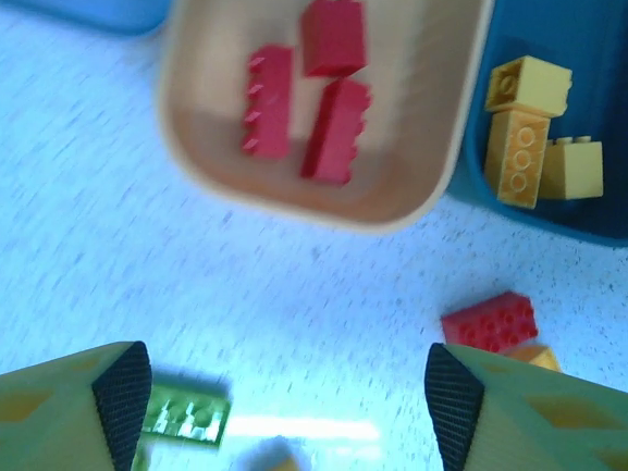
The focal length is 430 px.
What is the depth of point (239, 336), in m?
0.279
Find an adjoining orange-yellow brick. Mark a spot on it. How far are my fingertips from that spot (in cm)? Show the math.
Where the fingertips would meet: pixel (287, 364), depth ≈ 9.3 cm
Adjoining orange-yellow brick: pixel (517, 139), depth ≈ 28.9 cm
Forward = object depth − fingertip depth = 28.9 − 9.3 = 19.6 cm
Right of the fingertips ≈ 16.1 cm
Down from the fingertips ≈ -8.2 cm
Straight-line distance = √(forward² + right² + down²) = √(19.6² + 16.1² + (-8.2)²) = 26.7 cm
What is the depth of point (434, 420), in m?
0.092
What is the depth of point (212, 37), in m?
0.264
